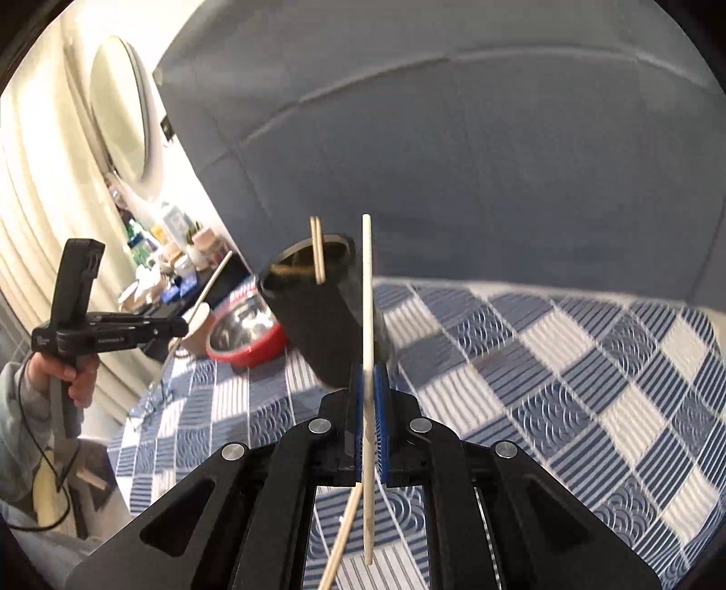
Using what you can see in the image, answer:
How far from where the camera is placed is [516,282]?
35.8 cm

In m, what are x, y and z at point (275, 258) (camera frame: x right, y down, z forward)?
(-0.099, -0.049, 0.308)

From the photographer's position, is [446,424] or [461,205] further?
[461,205]

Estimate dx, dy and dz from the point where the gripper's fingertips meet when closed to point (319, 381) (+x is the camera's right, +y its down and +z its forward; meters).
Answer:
(-0.059, 0.070, 0.233)

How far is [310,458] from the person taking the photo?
6.4 cm

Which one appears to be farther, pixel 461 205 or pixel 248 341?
pixel 248 341

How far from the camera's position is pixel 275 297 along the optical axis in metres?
0.243

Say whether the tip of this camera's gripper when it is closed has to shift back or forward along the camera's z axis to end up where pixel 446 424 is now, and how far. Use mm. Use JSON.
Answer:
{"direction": "forward", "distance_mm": 132}

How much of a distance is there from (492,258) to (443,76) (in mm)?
243

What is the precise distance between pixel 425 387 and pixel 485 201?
23.2cm

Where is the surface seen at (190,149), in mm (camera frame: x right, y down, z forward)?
(-384, -342, 469)

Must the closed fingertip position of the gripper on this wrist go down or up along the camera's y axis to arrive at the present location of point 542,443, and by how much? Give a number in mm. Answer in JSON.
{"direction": "down", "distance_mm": 101}

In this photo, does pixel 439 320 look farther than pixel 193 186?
No

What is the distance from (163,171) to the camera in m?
0.577

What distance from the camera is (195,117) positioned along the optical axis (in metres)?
0.397

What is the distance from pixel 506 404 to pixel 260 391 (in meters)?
0.328

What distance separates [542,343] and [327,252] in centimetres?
27.9

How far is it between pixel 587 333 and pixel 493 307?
0.458ft

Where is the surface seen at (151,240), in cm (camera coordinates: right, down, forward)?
(-75.4, -21.9, 77.3)

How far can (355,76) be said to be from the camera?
0.824 ft

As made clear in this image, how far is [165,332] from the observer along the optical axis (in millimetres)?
235

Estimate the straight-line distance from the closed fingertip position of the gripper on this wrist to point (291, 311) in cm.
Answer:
14.0

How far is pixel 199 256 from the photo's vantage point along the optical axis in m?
0.646

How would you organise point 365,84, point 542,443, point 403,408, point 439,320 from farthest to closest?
point 439,320 → point 365,84 → point 542,443 → point 403,408

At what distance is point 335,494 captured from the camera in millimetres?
237

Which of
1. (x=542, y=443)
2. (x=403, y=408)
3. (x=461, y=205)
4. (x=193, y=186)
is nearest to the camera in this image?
(x=403, y=408)

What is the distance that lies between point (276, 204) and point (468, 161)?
0.345 metres
